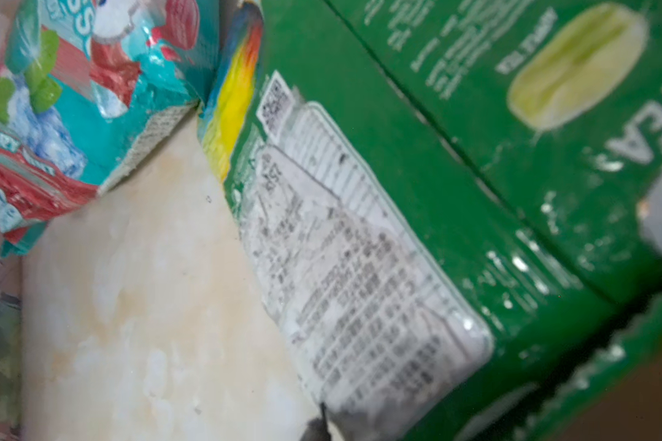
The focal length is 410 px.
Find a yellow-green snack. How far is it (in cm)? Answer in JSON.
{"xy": [581, 65], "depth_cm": 5.6}
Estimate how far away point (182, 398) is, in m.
0.145
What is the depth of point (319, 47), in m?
0.086
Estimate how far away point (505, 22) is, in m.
0.064
